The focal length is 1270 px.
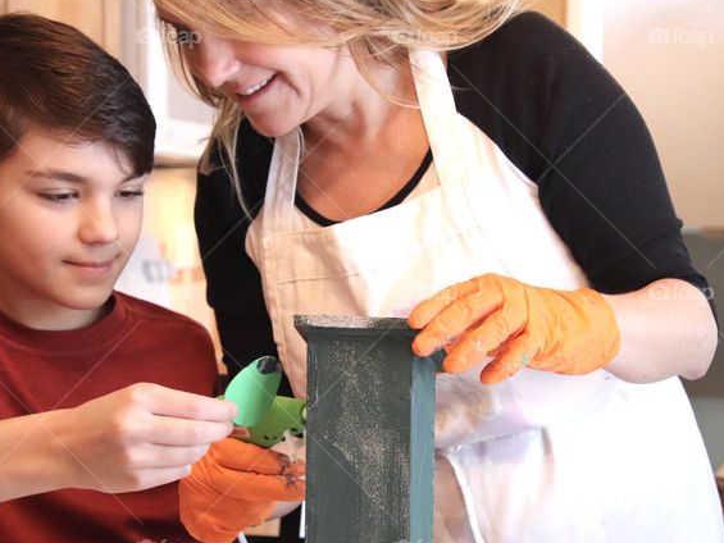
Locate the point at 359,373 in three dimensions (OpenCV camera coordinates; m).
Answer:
(0.00, 0.08, 1.03)

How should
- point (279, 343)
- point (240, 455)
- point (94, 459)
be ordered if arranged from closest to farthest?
point (94, 459)
point (240, 455)
point (279, 343)

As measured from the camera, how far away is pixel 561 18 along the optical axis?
2.51 metres

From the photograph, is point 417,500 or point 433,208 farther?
point 433,208

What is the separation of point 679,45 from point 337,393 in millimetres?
2780

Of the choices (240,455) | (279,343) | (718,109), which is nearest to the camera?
(240,455)

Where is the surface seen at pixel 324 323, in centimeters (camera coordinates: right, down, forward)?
(-3, 4, 103)

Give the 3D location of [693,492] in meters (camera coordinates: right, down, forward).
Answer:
(0.38, 0.25, 1.43)

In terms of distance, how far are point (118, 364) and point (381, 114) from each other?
1.52ft

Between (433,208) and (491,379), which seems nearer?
(491,379)

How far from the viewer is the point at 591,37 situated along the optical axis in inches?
99.6

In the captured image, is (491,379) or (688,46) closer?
(491,379)

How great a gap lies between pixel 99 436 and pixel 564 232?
54cm

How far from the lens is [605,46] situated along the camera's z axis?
3.65 meters

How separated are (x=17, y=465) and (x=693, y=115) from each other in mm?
2843

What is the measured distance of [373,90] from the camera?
53.8 inches

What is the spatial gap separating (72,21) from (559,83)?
1569 millimetres

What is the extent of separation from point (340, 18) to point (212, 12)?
0.43ft

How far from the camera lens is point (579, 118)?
1249 mm

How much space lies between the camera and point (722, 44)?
3.51 meters

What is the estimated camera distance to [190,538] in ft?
4.86

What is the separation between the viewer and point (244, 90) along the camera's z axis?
123 centimetres

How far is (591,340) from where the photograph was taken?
3.62 feet
